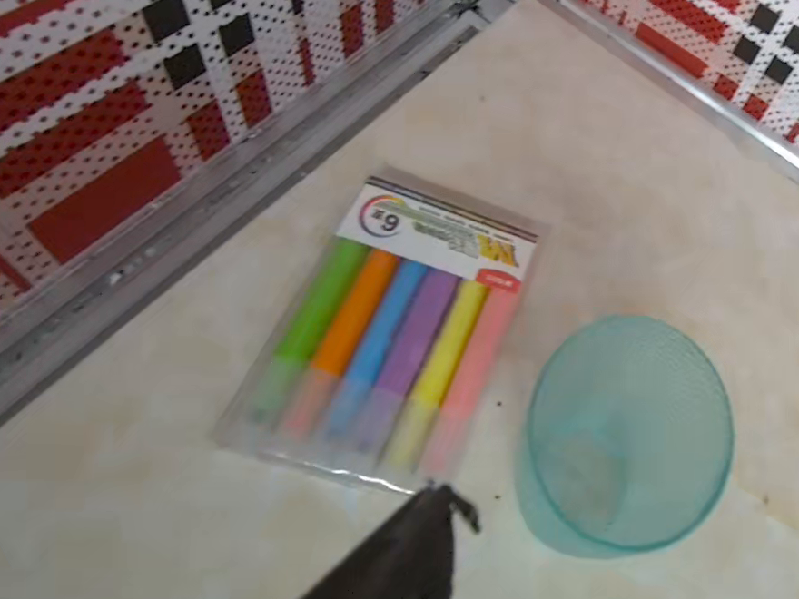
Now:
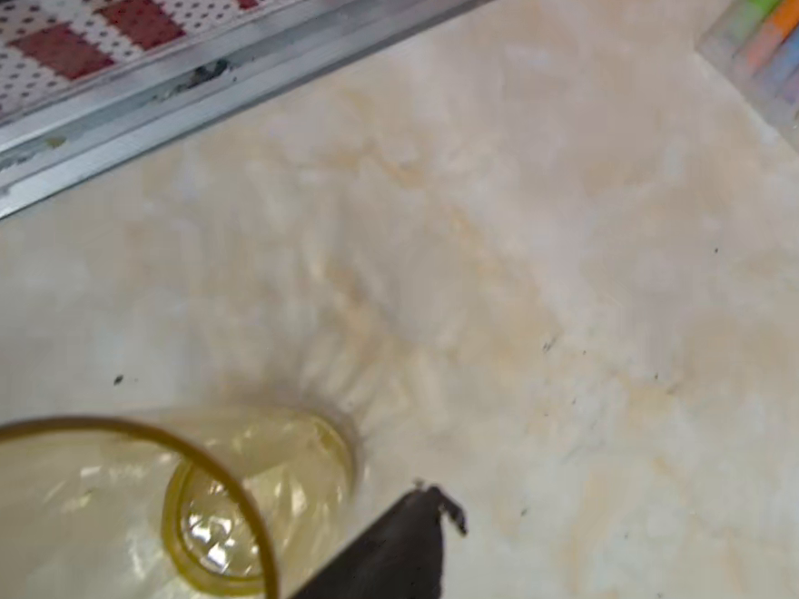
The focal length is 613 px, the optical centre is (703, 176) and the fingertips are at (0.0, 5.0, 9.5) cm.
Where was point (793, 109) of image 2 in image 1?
[371, 454]
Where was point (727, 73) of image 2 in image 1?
[268, 456]
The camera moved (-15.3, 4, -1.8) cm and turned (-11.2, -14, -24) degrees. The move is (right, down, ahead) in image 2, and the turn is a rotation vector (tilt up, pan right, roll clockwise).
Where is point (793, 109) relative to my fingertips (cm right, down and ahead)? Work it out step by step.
Same point in image 1: (371, 454)
Lens distortion: small
With the camera's turn undone = (371, 454) rotated by (11.2, 14, 24) degrees = (505, 197)
Parallax in x = 505 − 793 = -288 px
Pixels from centre = 505 − 703 = -198 px
Depth = (focal length × move right − pixels from centre × move ahead) ÷ parallax = (613 × (-15.3) − (-198) × (-1.8)) ÷ (-288) = (-9378.9 − 356.4) ÷ (-288) = -9735.3 ÷ (-288) = 33.8 cm
Right of the camera ≈ 4.9 cm
Down from the camera ≈ -3.5 cm
Offset = (right, down, depth) − fingertips = (4.9, -3.5, 33.8) − (0.0, 5.0, 9.5) = (4.9, -8.5, 24.3) cm
Is that point where the fingertips would close? no
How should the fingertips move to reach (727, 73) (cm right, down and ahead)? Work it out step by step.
Same point in image 1: (268, 456)
Lens distortion: small
With the camera's turn undone = (268, 456) rotated by (11.2, 14, 24) degrees = (433, 162)
Parallax in x = 433 − 727 = -294 px
Pixels from centre = 433 − 703 = -270 px
Depth = (focal length × move right − pixels from centre × move ahead) ÷ parallax = (613 × (-15.3) − (-270) × (-1.8)) ÷ (-294) = (-9378.9 − 486) ÷ (-294) = -9864.9 ÷ (-294) = 33.6 cm
Right of the camera ≈ 1.3 cm
Down from the camera ≈ -5.3 cm
Offset = (right, down, depth) − fingertips = (1.3, -5.3, 33.6) − (0.0, 5.0, 9.5) = (1.3, -10.3, 24.1) cm
Is that point where the fingertips would close? no
